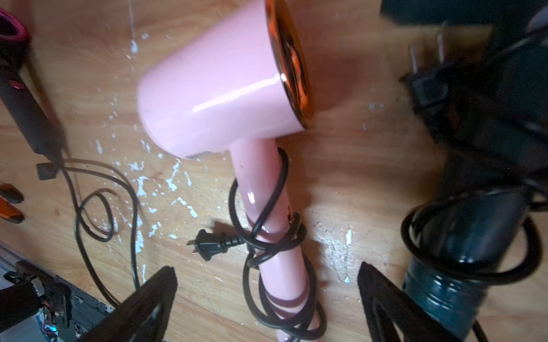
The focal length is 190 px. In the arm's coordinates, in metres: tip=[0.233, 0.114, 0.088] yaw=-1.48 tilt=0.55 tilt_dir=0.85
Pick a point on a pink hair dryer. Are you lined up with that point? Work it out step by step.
Pink hair dryer: at (225, 95)
Spot straight below the gripper: (288, 246)
Gap right in the image ≈ -0.029 m
Gap up in the image ≈ 0.086 m
Image right, in the arm's axes = (cos(yaw), sin(yaw)) = (cos(-1.48), sin(-1.48)) = (0.091, -0.996)
Image up, in the arm's axes = (-sin(yaw), cos(yaw)) = (0.996, 0.091)
Move = gap right × image right + gap up × image up = -0.029 × (0.091, -0.996) + 0.086 × (0.996, 0.091) = (0.083, 0.037) m
Goal = tip + move = (0.233, 0.114) + (0.083, 0.037) = (0.316, 0.151) m
Length of the move = √(0.083² + 0.037²) = 0.091 m
Lined up (within 0.02 m)? 0.091 ≥ 0.02, so no
